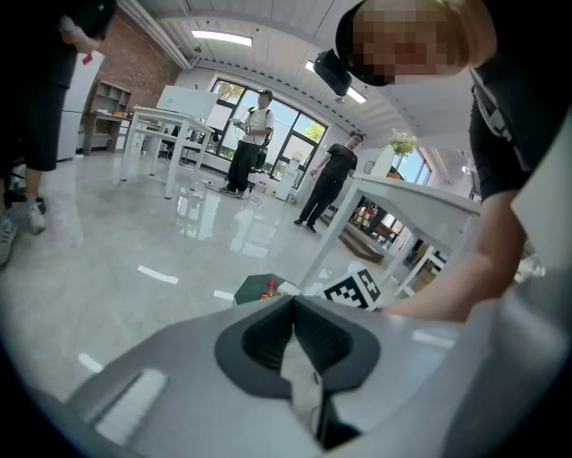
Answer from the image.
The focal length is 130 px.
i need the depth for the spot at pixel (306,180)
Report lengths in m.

3.80 m

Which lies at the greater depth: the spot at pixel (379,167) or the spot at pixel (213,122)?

the spot at pixel (213,122)

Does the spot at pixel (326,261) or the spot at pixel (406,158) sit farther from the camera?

the spot at pixel (406,158)

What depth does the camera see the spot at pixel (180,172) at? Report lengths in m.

1.94 m

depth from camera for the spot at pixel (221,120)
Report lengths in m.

2.90 m

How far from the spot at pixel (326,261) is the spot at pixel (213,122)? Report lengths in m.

4.44 m

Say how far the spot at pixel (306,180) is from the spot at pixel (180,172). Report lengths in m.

3.10 m

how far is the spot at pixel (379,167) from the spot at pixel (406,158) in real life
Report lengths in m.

6.16 m

